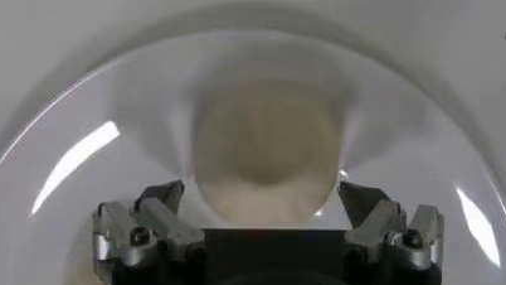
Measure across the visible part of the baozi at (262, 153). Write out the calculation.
Physical size ≈ 8.4 cm
Edge pixels: (193, 153), (339, 153)
Apparent size = 339 - 193 = 146 px
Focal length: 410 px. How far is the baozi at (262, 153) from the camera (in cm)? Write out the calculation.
Depth = focal length * physical size / apparent size = 410 * 8.4 / 146 = 23.6 cm
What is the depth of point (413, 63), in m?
0.26
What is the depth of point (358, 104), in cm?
24.0
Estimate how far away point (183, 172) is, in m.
0.24
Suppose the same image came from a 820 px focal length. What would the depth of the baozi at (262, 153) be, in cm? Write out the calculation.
Depth = focal length * physical size / apparent size = 820 * 8.4 / 146 = 47.2 cm
